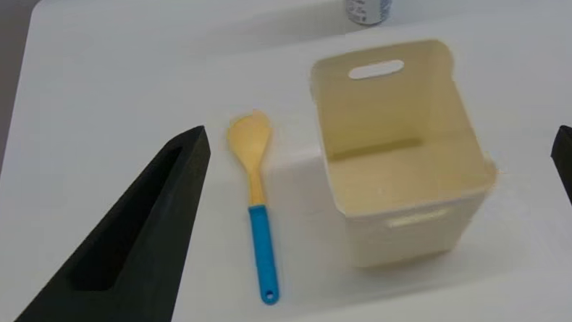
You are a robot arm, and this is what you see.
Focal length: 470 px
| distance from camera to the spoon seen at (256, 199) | 39.7 cm. |
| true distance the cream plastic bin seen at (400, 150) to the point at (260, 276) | 16.0 cm. |
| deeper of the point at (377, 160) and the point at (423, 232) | The point at (377, 160). |
